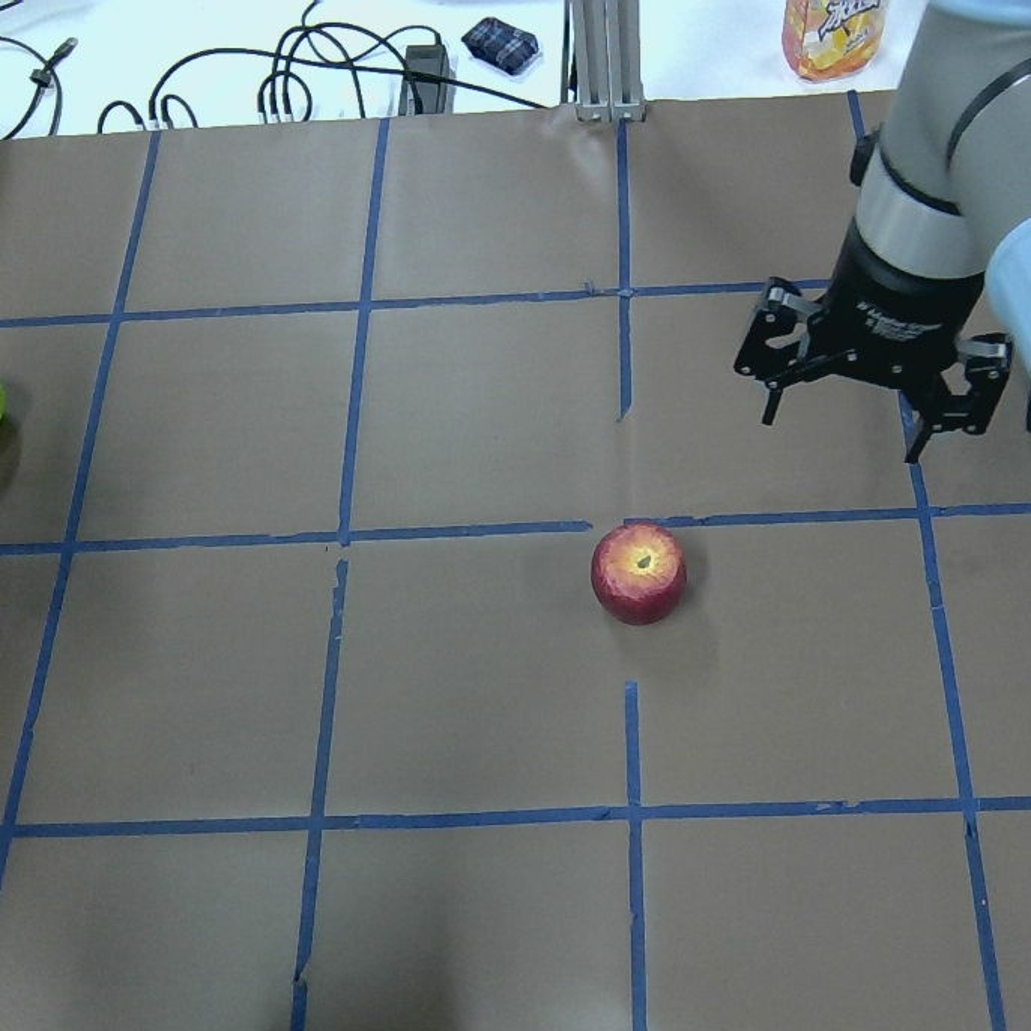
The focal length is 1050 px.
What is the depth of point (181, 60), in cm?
121.6
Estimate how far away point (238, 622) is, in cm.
86.6
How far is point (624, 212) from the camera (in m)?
1.021
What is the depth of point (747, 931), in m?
0.747
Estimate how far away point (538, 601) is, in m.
0.863
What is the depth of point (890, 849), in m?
0.766
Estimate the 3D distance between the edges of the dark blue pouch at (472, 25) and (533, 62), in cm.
8.8
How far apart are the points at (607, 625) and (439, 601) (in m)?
0.142
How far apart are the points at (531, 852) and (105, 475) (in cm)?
51.2
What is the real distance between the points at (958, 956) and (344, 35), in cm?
116.4
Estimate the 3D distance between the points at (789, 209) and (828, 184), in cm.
4.9
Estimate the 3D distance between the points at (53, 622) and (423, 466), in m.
0.331
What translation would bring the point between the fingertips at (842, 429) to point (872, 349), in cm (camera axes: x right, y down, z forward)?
-1.1, -2.9, -12.0
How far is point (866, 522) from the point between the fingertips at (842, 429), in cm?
21.9
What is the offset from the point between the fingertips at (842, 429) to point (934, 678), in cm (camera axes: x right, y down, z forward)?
10.5, 17.8, 14.9
